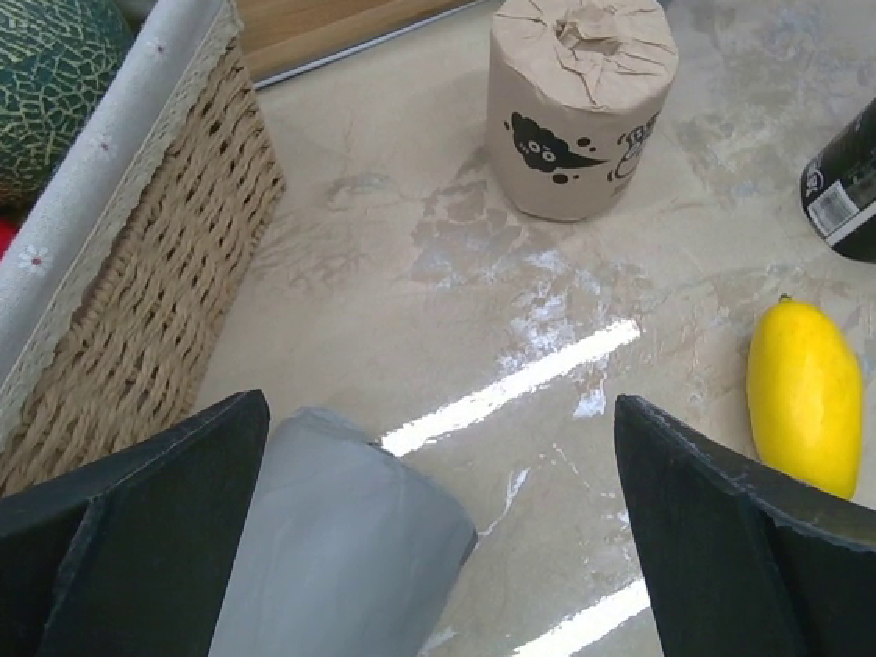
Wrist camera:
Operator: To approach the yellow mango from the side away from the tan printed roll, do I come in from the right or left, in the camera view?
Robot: right
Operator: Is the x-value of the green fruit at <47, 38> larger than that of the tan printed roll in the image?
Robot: no
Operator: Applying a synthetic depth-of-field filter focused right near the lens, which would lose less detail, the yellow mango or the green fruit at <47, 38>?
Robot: the green fruit
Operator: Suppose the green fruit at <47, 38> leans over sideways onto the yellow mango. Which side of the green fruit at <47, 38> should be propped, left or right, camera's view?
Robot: right
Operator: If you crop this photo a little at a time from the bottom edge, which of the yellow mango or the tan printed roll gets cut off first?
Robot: the yellow mango
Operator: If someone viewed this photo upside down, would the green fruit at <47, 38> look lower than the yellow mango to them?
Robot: yes
